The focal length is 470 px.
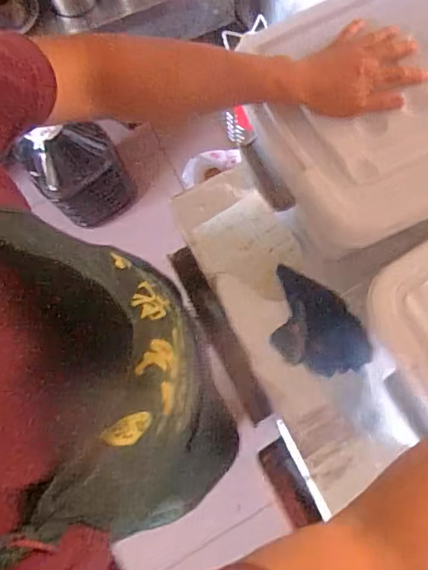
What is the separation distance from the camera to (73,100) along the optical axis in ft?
1.523

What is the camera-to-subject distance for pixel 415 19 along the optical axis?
532 mm

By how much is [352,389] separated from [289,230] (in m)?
0.257

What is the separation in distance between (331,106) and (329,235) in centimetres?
15.0

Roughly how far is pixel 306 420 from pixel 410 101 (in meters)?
0.461

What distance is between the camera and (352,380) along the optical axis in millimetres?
695

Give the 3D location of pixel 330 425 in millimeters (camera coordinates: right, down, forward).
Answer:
(174, 180, 694)

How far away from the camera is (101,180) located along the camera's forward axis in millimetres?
1428

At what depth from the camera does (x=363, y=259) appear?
709 mm

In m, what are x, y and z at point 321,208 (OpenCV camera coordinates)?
(0.132, -0.099, 0.528)

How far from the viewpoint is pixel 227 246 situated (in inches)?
30.17

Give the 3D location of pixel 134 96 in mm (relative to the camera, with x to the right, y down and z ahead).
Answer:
(-78, -206, 473)

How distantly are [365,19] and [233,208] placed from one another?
0.354 m

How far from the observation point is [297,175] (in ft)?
1.725

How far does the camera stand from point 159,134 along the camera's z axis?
1581 mm

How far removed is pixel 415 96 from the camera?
20.03 inches

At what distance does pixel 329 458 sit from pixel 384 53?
542 mm
